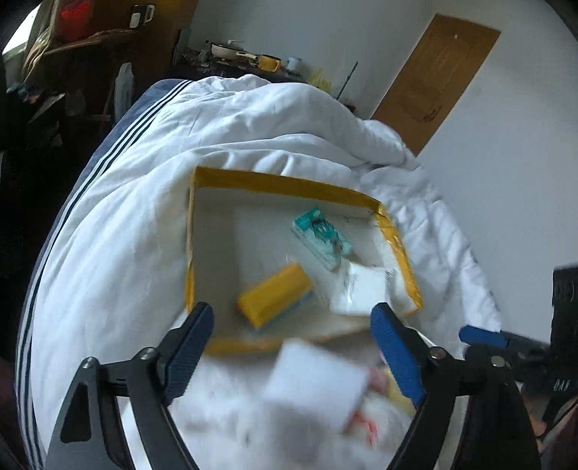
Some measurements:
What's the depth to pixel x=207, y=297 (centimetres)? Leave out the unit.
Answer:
19.4
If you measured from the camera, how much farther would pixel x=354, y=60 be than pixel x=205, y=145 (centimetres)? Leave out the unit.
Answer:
154.3
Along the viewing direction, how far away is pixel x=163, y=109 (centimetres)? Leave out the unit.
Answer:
52.6
